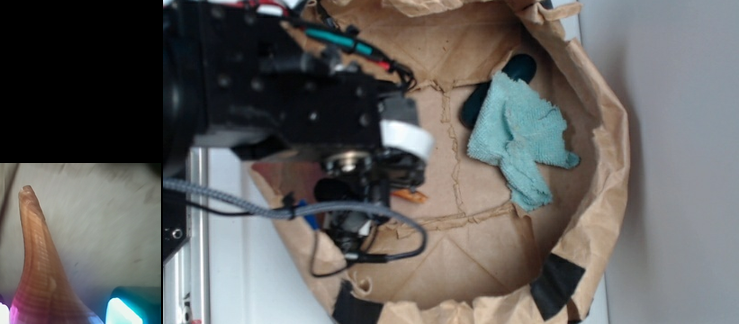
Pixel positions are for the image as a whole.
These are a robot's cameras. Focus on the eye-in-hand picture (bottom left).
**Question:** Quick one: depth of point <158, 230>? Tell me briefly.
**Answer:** 9.2 centimeters, roughly.

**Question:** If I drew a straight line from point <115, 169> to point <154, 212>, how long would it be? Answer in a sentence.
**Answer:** They're about 3.2 centimeters apart.

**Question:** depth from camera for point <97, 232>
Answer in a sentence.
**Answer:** I'd say 8.7 centimeters.

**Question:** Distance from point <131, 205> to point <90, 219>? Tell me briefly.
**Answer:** Around 2.4 centimeters, point to point.

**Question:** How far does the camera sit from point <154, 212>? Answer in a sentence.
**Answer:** The camera is 9.1 centimeters from point <154, 212>.

